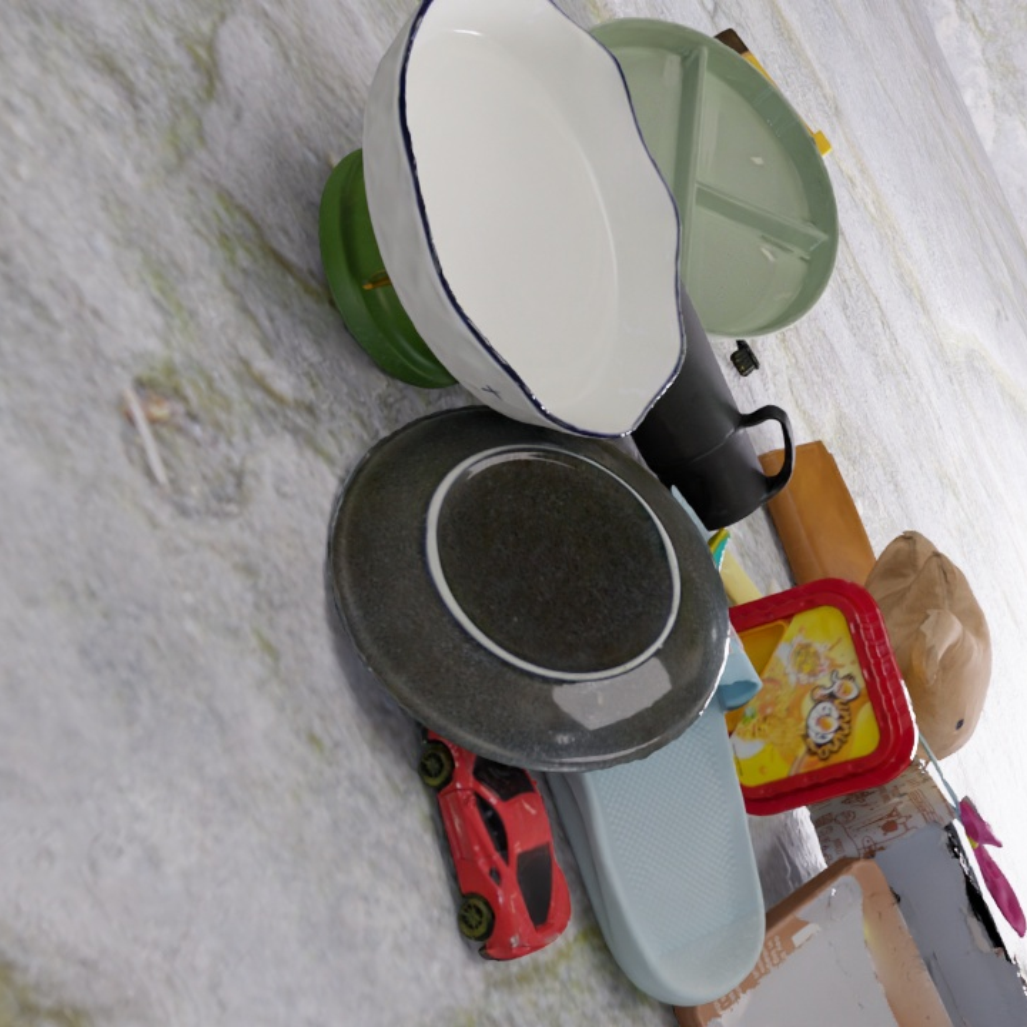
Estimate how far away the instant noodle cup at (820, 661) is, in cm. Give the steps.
Endpoints: (782, 590), (840, 796)
Physical span ≈ 12.3 cm
Apparent span = √((840 − 782)² + (796 − 590)²) = 214 px
Focal length ≈ 1310 px
Depth = focal length × physical span ÷ apparent span = 1310 × 12.3 ÷ 214 = 75.3 cm
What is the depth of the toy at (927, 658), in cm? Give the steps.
Endpoints: (897, 536), (972, 737)
Physical span ≈ 13.8 cm
Apparent span = √((972 − 897)² + (737 − 536)²) = 215 px
Depth = focal length × physical span ÷ apparent span = 1310 × 13.8 ÷ 215 = 84.1 cm
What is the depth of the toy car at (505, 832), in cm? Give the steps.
Endpoints: (437, 736), (496, 961)
Physical span ≈ 9.4 cm
Apparent span = √((496 − 437)² + (961 − 736)²) = 233 px
Depth = focal length × physical span ÷ apparent span = 1310 × 9.4 ÷ 233 = 52.8 cm
